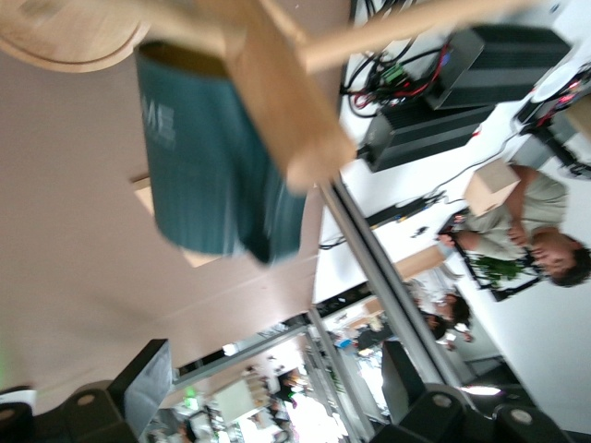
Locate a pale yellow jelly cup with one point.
I can't see the pale yellow jelly cup here.
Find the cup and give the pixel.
[208, 166]
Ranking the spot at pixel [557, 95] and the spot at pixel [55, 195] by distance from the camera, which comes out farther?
The farther one is the spot at pixel [557, 95].
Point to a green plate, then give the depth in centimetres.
I don't see the green plate anywhere in the frame.
